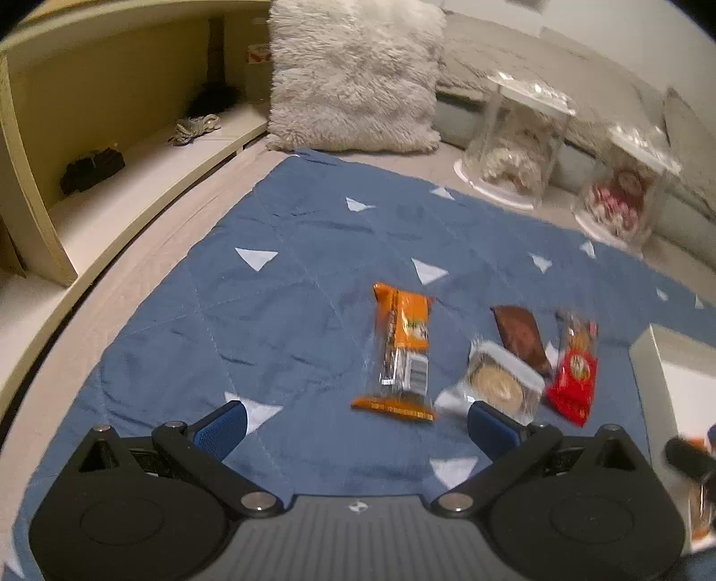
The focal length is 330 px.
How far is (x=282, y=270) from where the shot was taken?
0.314m

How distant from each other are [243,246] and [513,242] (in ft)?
1.169

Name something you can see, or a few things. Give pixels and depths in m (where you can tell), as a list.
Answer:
- red packet (575, 371): 0.276 m
- clear-wrapped round cookie (499, 382)
- brown bar (522, 338): 0.312 m
- orange bar (403, 353): 0.252 m
- blue cloth (287, 313): 0.283 m

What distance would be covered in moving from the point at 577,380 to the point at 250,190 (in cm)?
45.5

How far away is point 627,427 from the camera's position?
0.856 feet

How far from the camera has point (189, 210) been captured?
371mm

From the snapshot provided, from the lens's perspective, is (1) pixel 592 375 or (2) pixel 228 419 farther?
(1) pixel 592 375

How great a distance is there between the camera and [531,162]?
1.662 feet

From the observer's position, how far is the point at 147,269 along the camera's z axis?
0.299 m

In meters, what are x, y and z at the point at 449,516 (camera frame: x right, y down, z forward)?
(0.018, 0.038, 0.057)

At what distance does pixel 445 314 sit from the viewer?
32.5 centimetres

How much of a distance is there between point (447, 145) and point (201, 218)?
59.7cm

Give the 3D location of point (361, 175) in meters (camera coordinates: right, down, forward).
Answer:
(0.007, -0.223, 0.460)

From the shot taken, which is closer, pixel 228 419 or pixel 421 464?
pixel 228 419

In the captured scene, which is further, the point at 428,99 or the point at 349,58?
the point at 428,99

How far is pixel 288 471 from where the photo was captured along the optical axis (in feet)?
0.661

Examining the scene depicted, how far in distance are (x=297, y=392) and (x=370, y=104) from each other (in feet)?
1.615

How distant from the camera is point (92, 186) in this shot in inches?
14.61
